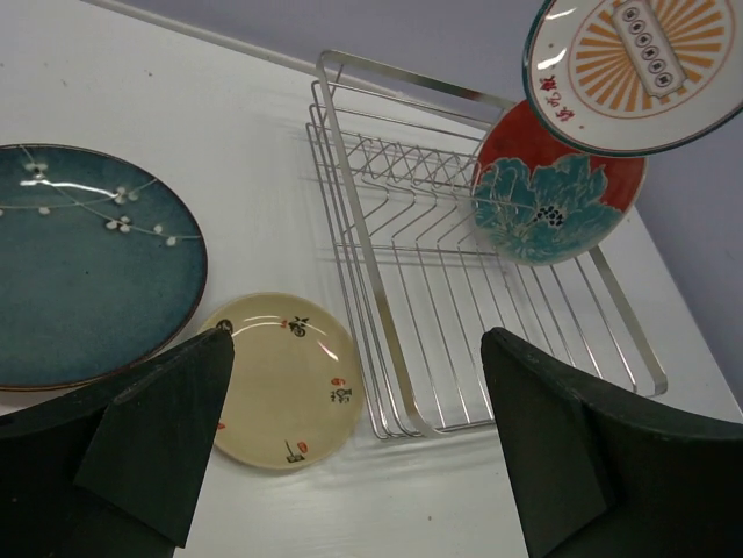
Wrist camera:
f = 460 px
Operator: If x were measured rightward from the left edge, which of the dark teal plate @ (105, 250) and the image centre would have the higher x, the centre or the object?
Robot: the centre
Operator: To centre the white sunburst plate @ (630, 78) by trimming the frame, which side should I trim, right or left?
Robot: left
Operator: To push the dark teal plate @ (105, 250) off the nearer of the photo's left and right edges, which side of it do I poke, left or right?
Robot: right
